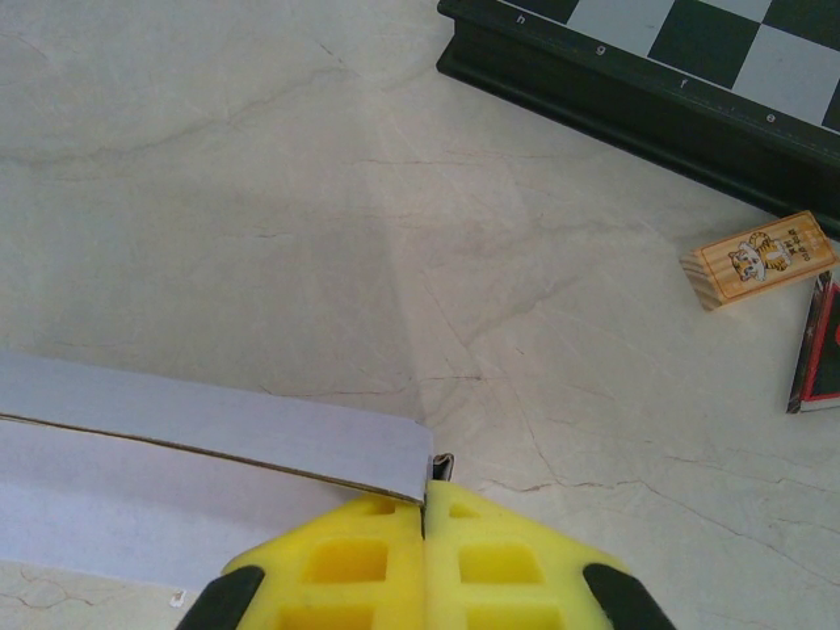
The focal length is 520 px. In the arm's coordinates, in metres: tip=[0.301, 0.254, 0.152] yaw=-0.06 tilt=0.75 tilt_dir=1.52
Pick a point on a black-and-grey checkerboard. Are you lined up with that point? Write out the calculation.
Black-and-grey checkerboard: at (768, 51)
Spot straight below the gripper: (426, 489)
Offset right in the picture ≈ 0.158 m
Offset up in the picture ≈ 0.186 m
Picture right, in the arm's axes = (cos(yaw), sin(yaw)) = (cos(-0.06), sin(-0.06)) = (0.998, -0.060)
Picture up, in the arm's axes = (-sin(yaw), cos(yaw)) = (0.060, 0.998)
Move = offset right * picture right + offset up * picture up = 0.158 * (0.998, -0.060) + 0.186 * (0.060, 0.998) = (0.169, 0.176) m
New position = tip + move = (0.301, 0.254) + (0.169, 0.176) = (0.470, 0.430) m
Length of the move = sqrt(0.169^2 + 0.176^2) = 0.244 m
Lined up (within 0.02 m)? 0.244 >= 0.02, so no
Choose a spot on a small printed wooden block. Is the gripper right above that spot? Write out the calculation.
Small printed wooden block: at (789, 250)
Spot straight below the gripper: (426, 489)
Offset right in the picture ≈ 0.168 m
Offset up in the picture ≈ 0.101 m
Picture right, in the arm's axes = (cos(yaw), sin(yaw)) = (cos(-0.06), sin(-0.06)) = (0.998, -0.060)
Picture up, in the arm's axes = (-sin(yaw), cos(yaw)) = (0.060, 0.998)
Move = offset right * picture right + offset up * picture up = 0.168 * (0.998, -0.060) + 0.101 * (0.060, 0.998) = (0.174, 0.091) m
New position = tip + move = (0.301, 0.254) + (0.174, 0.091) = (0.475, 0.345) m
Length of the move = sqrt(0.174^2 + 0.091^2) = 0.196 m
Lined up (within 0.02 m)? 0.196 >= 0.02, so no
